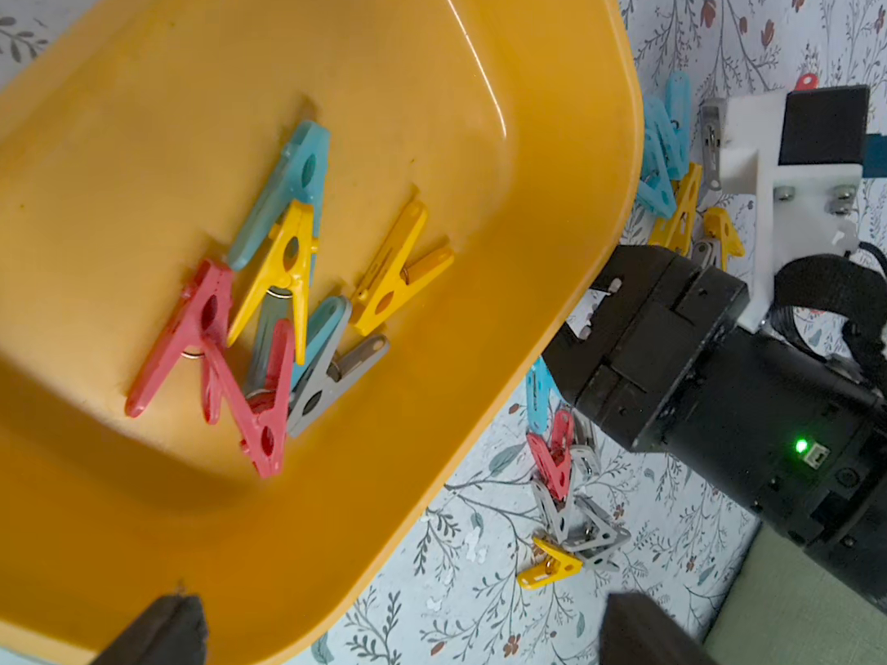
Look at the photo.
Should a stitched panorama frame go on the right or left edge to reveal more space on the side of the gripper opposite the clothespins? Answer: right
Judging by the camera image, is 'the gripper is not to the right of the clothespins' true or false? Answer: false
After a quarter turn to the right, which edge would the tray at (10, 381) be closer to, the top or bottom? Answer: top
